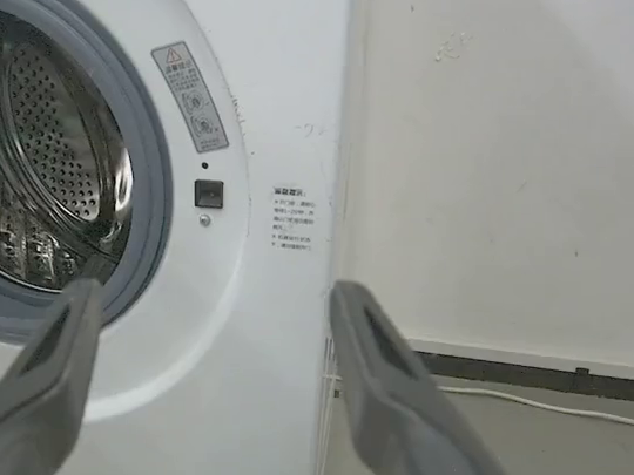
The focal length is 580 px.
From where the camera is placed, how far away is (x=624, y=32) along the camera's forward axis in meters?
0.851

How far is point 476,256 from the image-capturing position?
98.8 centimetres

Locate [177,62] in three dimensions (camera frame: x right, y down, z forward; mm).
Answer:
(-99, -125, 407)

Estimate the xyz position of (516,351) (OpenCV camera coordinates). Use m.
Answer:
(0.325, 0.191, 1.038)

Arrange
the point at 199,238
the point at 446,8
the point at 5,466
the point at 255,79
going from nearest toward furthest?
1. the point at 5,466
2. the point at 255,79
3. the point at 199,238
4. the point at 446,8

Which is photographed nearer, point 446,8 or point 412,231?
point 446,8

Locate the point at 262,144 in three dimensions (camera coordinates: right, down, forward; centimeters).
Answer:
(-3.8, -6.4, 40.3)

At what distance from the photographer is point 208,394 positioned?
1.598ft

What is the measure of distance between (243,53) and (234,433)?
1.037 ft

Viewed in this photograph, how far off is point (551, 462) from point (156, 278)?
0.695m

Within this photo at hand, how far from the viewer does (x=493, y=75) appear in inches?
34.92

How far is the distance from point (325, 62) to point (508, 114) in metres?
0.591

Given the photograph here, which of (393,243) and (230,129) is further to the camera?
(393,243)

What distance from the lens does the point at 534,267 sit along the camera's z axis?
984 millimetres

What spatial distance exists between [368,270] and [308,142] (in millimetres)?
633

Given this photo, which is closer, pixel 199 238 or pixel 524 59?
pixel 199 238

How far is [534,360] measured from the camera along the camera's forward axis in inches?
40.86

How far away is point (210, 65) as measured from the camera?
0.403 meters

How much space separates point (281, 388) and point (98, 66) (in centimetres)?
29.1

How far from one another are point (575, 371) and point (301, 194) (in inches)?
31.36

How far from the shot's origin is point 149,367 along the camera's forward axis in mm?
503

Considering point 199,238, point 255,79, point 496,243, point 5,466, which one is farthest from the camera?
point 496,243

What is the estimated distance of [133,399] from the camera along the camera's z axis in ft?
1.667
